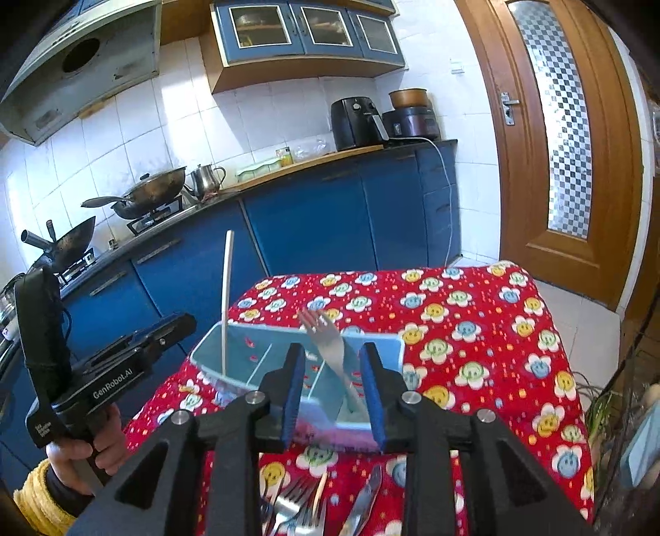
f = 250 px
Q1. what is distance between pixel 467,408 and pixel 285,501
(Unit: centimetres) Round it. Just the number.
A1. 20

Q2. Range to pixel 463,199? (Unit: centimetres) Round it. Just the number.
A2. 134

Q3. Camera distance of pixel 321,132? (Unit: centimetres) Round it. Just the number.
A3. 125

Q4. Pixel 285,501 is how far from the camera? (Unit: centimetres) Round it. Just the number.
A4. 16

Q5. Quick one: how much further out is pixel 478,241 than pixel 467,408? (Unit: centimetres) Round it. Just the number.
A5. 118

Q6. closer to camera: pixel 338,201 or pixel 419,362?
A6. pixel 419,362

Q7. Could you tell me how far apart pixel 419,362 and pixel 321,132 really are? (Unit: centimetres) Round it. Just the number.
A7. 139

